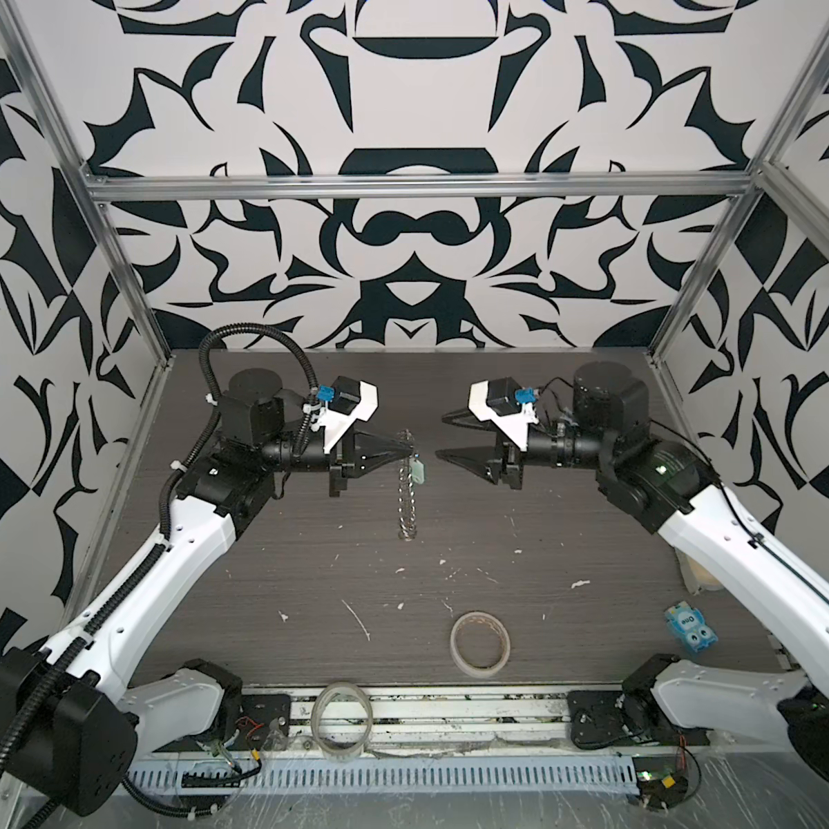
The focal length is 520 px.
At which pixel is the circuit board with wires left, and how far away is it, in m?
(262, 720), 0.736 m
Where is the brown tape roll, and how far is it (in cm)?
(461, 664), 79.2 cm
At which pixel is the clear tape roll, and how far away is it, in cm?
(316, 707), 72.7 cm
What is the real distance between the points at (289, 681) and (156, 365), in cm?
80.9
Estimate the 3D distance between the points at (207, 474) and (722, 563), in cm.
50.2
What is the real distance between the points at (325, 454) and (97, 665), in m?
0.290
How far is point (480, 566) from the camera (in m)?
0.906
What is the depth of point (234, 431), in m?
0.557
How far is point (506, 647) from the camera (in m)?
0.806
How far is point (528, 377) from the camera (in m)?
1.233
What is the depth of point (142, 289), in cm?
113.5
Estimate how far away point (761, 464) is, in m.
0.942
